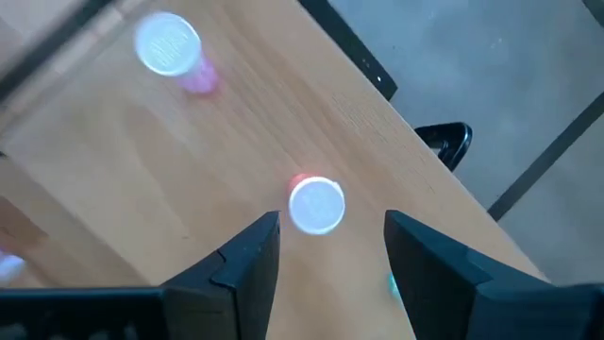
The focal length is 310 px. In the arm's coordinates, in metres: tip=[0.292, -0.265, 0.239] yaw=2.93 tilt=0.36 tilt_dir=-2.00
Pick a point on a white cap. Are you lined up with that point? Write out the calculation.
White cap: at (166, 38)
Going straight down, the gripper lands at: (324, 208)
Error right in the picture ≈ -0.072 m
Error up in the picture ≈ 0.077 m
Picture right, in the arm's axes = (cos(yaw), sin(yaw)) = (cos(2.93), sin(2.93)) = (-0.978, 0.210)
Picture up, in the arm's axes = (-sin(yaw), cos(yaw)) = (-0.210, -0.978)
Move = error right × picture right + error up × picture up = -0.072 × (-0.978, 0.210) + 0.077 × (-0.210, -0.978) = (0.054, -0.090) m
Target = tip + move = (0.292, -0.265) + (0.054, -0.090) = (0.346, -0.355) m
Length of the move = √(0.054² + (-0.090)²) = 0.105 m
Lined up (within 0.02 m)? 0.105 ≥ 0.02, so no
